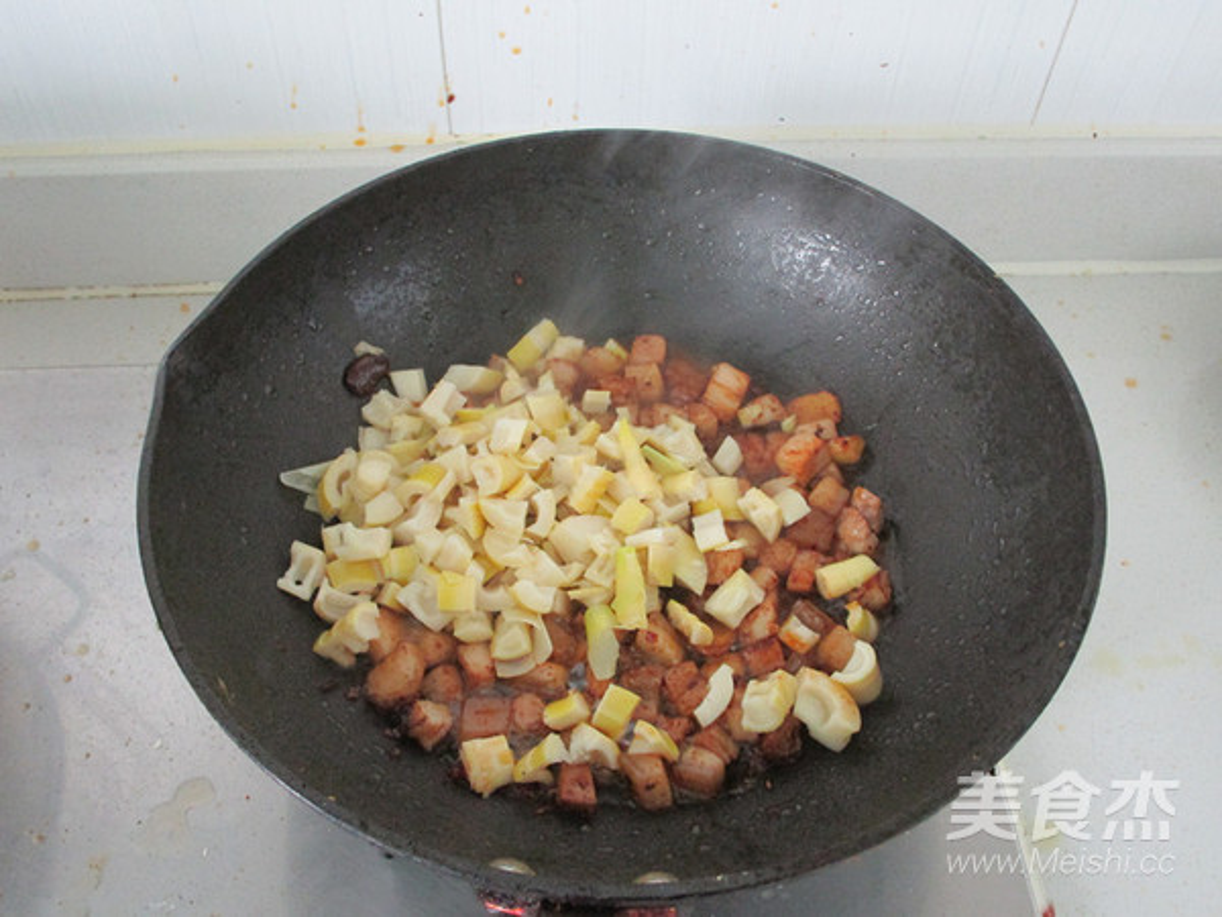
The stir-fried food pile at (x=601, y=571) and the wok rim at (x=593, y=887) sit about 13.9 cm from each other.
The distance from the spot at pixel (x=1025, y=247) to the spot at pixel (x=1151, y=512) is 14.3 cm.
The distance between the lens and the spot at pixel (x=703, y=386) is 63.6 cm.
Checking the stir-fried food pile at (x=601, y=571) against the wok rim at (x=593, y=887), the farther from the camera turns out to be the stir-fried food pile.
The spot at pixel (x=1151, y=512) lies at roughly 65.1 cm from the camera.
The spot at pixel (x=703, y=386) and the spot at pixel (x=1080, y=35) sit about 21.0 cm from each other.
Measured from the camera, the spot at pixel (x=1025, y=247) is 72.5 cm away.
